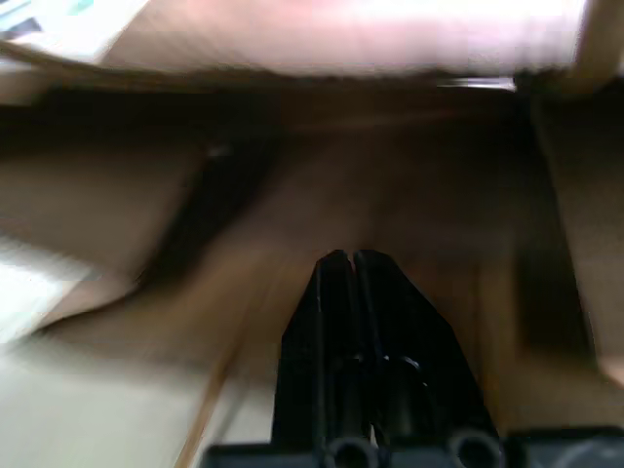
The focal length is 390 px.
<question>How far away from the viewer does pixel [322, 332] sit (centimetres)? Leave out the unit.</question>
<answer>6.8</answer>
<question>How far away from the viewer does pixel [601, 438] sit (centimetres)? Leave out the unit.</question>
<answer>5.4</answer>
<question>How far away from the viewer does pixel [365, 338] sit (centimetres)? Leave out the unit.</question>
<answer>6.8</answer>
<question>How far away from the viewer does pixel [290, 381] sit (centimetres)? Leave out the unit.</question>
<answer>6.1</answer>
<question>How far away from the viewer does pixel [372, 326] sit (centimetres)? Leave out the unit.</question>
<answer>6.9</answer>
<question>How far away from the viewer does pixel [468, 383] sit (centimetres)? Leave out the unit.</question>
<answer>6.0</answer>
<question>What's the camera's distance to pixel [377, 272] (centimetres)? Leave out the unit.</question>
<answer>7.9</answer>
